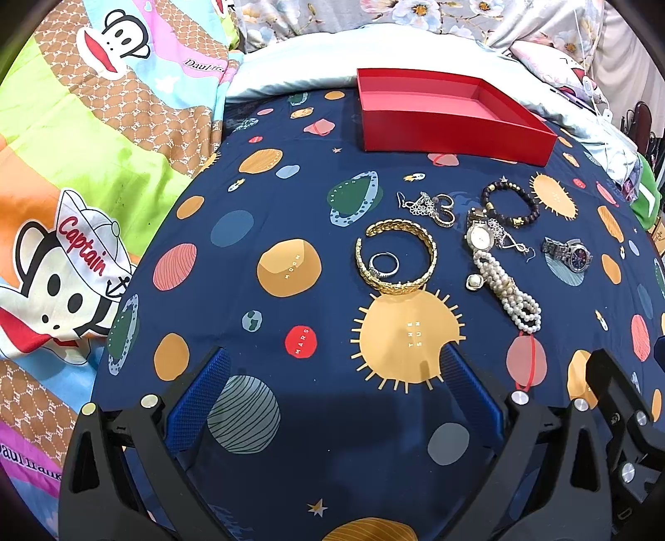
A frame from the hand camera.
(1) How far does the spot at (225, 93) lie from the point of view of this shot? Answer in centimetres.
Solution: 38.4 centimetres
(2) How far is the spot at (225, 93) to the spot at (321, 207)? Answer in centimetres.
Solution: 40.1 centimetres
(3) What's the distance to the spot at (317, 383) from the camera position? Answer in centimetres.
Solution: 13.1 centimetres
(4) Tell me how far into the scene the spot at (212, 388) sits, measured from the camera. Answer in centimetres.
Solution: 9.1 centimetres
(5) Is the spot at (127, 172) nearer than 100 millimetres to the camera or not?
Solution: No
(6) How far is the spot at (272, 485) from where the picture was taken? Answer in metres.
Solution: 0.098 metres
